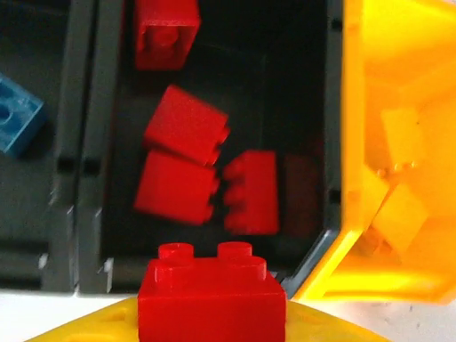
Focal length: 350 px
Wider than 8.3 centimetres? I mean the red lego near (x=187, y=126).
No.

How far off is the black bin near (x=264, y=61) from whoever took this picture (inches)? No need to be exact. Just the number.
10

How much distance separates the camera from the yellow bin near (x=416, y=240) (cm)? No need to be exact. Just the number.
24

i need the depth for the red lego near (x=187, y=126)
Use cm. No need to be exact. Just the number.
20

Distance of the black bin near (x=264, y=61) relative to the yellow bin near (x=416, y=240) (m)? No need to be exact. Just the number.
0.17

